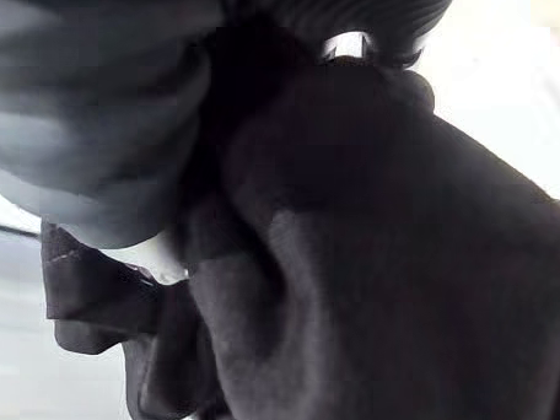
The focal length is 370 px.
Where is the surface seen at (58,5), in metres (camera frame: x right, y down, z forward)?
(-0.018, -0.017, 0.029)

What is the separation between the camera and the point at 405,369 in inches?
2.11

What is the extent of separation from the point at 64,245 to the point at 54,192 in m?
0.055

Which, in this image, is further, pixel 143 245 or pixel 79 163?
pixel 143 245

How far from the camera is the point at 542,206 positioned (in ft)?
0.230

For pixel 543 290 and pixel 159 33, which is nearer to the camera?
pixel 159 33

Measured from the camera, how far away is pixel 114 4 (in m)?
0.031

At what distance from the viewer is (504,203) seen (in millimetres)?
68

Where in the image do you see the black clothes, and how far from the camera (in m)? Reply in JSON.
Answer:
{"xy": [389, 302], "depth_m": 0.056}

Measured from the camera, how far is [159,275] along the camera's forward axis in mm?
77

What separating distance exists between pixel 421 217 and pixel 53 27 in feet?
0.183

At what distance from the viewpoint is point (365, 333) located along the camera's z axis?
53 mm

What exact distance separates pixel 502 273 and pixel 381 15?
4.7cm

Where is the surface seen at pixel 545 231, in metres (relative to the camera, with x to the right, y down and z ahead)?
(0.045, 0.004, 0.068)

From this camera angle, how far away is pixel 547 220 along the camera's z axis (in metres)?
0.069

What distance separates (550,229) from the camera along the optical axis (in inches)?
2.69

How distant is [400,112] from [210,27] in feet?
0.123

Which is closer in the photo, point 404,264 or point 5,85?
point 5,85
